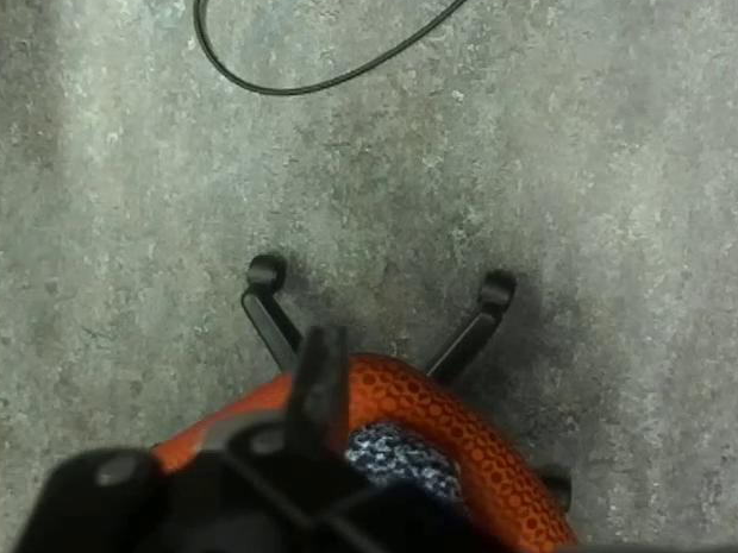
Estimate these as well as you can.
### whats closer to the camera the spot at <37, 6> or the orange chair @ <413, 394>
orange chair @ <413, 394>

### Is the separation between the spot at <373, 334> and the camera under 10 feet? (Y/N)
Y.

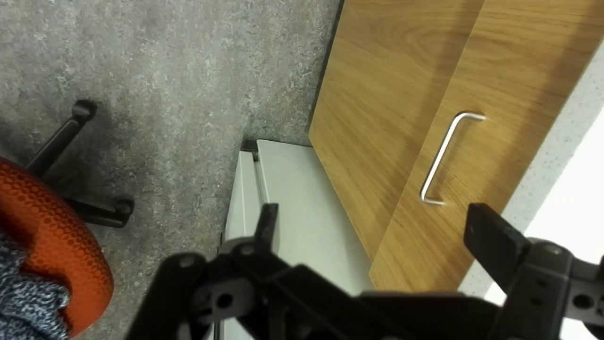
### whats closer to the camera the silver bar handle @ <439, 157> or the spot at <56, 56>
silver bar handle @ <439, 157>

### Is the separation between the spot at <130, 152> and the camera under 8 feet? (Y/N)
Y.

